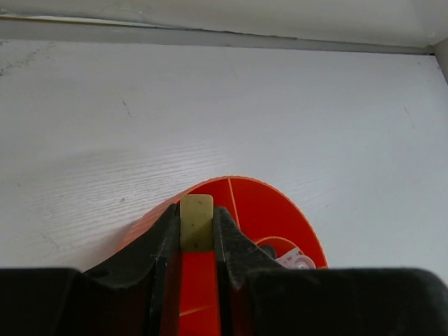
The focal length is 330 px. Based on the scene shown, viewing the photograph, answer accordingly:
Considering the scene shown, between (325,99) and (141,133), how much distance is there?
11.64 inches

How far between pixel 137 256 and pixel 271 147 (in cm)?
31.3

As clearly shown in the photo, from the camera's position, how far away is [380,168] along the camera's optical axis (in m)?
0.508

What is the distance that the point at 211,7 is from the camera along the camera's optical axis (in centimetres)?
36.2

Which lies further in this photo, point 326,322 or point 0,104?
point 0,104

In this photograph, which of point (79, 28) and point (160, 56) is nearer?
point (79, 28)

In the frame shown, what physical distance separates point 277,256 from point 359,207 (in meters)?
0.302

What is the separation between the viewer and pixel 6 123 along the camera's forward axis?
23.4 centimetres

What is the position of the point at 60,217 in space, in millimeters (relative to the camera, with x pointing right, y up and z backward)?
(-122, -36, -235)

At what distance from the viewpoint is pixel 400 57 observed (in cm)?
68.0

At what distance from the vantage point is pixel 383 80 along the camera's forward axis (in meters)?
0.603

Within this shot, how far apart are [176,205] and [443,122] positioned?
75.4 centimetres

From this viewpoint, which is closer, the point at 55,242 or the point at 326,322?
the point at 326,322

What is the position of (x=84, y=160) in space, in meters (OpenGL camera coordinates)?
(-0.113, 0.006, -0.258)

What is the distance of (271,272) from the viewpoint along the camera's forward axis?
3.5 cm

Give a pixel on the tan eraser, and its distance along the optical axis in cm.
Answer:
(196, 226), 12.3 cm

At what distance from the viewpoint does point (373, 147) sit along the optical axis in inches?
20.19

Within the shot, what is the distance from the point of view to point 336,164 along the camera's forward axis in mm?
446
